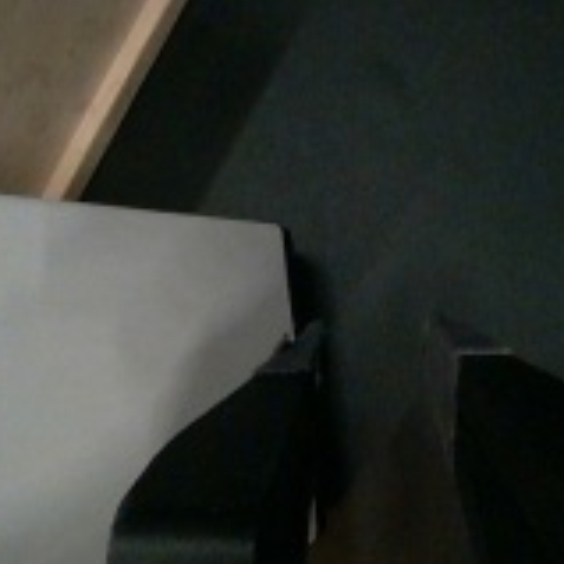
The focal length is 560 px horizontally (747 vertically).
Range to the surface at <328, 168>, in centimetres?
18.7
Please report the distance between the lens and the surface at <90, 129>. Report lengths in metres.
0.214
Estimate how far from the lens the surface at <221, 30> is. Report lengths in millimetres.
210
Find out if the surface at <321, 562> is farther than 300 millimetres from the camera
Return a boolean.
false
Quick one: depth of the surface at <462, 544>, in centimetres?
15.7
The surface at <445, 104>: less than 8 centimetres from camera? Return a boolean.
false
